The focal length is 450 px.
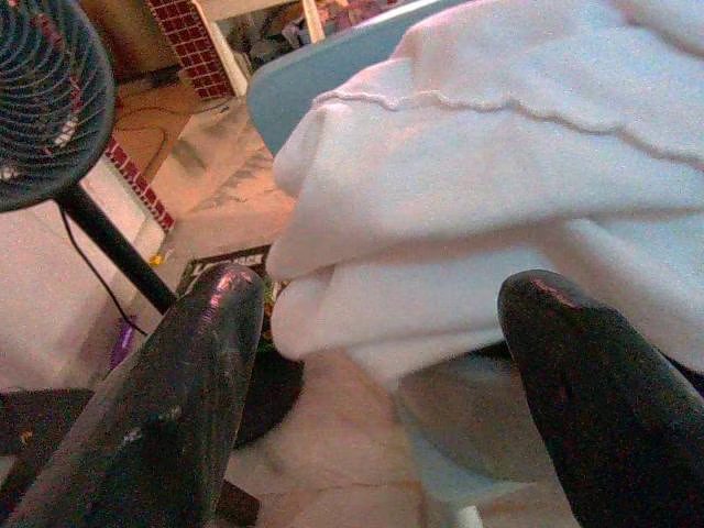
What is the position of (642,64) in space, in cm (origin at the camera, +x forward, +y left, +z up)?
(14.4, -9.3, 6.5)

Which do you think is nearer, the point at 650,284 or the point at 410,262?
the point at 650,284

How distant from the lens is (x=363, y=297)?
19.3 cm

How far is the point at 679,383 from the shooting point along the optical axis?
2.40 inches

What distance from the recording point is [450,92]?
0.179 m

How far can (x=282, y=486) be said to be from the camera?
31.55 inches

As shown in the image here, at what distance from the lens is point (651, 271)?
13.3cm

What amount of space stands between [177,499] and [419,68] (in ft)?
0.642

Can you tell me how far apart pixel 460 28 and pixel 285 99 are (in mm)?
249

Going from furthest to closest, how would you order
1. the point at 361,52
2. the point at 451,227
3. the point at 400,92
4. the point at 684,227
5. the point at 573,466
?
the point at 361,52, the point at 400,92, the point at 451,227, the point at 684,227, the point at 573,466

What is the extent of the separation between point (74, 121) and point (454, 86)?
463 mm

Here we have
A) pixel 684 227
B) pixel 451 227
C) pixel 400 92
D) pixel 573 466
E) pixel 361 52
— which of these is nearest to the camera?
pixel 573 466

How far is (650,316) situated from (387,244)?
0.092 metres

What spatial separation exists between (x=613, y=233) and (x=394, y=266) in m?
0.079

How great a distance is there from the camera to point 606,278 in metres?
0.141

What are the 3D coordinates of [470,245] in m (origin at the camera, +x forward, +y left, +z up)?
(0.168, -0.042, 0.006)

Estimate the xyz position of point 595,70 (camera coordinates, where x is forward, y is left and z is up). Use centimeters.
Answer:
(14.9, -8.0, 6.4)

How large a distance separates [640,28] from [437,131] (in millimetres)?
74

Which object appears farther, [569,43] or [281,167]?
[281,167]

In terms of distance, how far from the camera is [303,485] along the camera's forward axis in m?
0.795

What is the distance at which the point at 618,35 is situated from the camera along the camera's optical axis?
15.1 cm

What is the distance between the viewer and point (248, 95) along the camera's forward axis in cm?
40.7

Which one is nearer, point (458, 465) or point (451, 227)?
point (451, 227)
